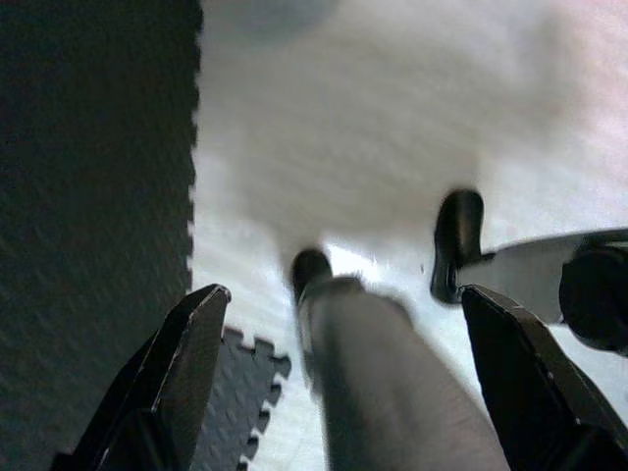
Prompt: How far into the scene is the point at (449, 78), counting from the camera? I need it in inches.
Response: 24 inches

Prompt: Can you tell how far the point at (483, 106) is from the camera? I need it in inches.
Response: 24 inches

Prompt: Given the point at (509, 344) and the point at (522, 107), return the one farther from the camera.
Response: the point at (522, 107)

Prompt: The point at (483, 106) to the point at (509, 344), how far? I need it in inches.
Response: 24 inches

